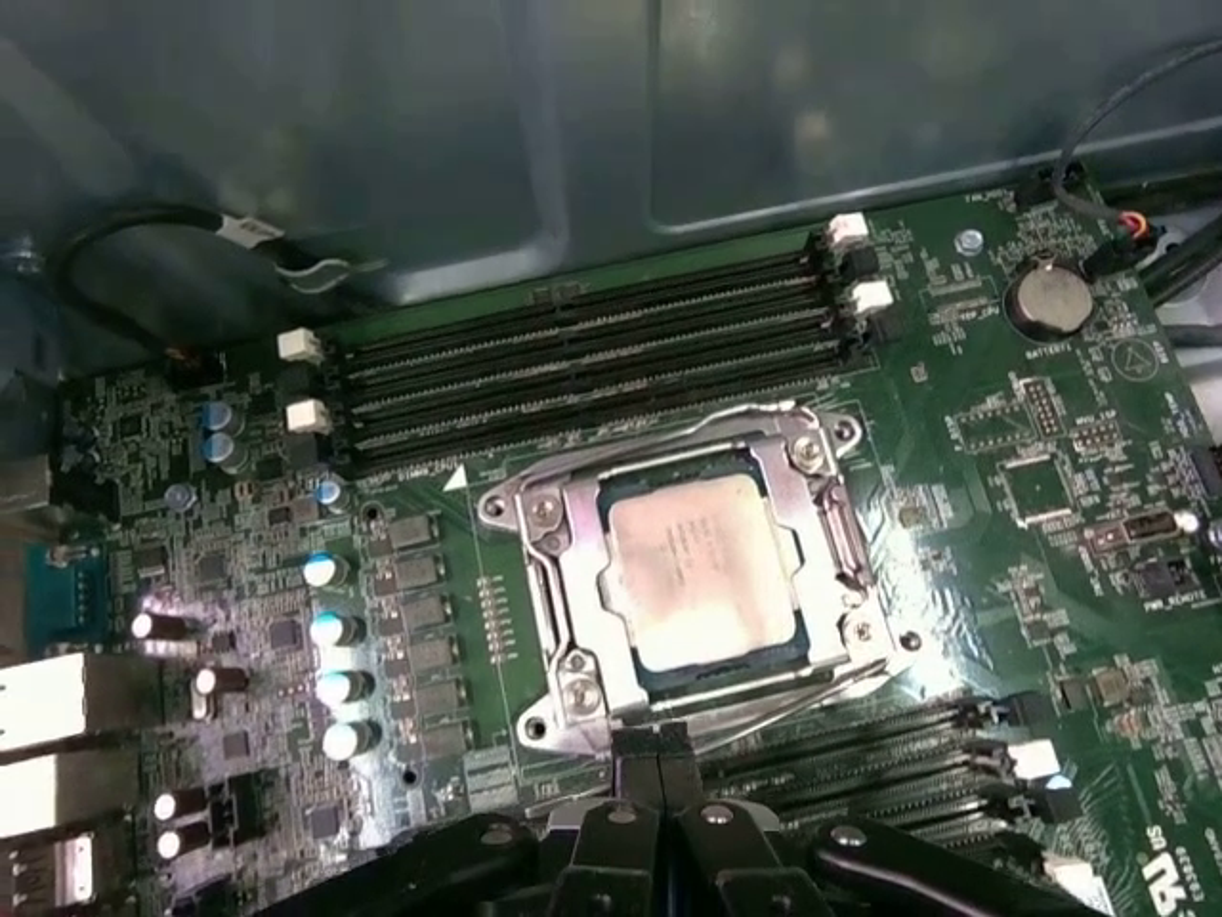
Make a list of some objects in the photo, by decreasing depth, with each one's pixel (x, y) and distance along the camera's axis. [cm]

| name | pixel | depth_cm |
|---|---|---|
| black cable | [1184, 337] | 22.0 |
| black memory slot | [726, 279] | 20.9 |
| black memory slot | [592, 344] | 20.6 |
| black memory slot | [560, 384] | 20.4 |
| black memory slot | [806, 363] | 20.3 |
| black cable | [1085, 207] | 19.9 |
| cylindrical capacitor | [178, 497] | 19.8 |
| cylindrical capacitor | [218, 417] | 19.7 |
| green motherboard | [1037, 509] | 19.5 |
| cylindrical capacitor | [222, 451] | 19.5 |
| cylindrical capacitor | [331, 493] | 19.1 |
| cylindrical capacitor | [321, 570] | 18.6 |
| silver CPU processor | [716, 564] | 18.5 |
| cylindrical capacitor | [327, 629] | 18.2 |
| cylindrical capacitor | [146, 625] | 17.9 |
| cylindrical capacitor | [333, 690] | 17.8 |
| cylindrical capacitor | [209, 681] | 17.6 |
| cylindrical capacitor | [342, 742] | 17.5 |
| cylindrical capacitor | [170, 805] | 16.9 |
| cylindrical capacitor | [172, 843] | 16.7 |

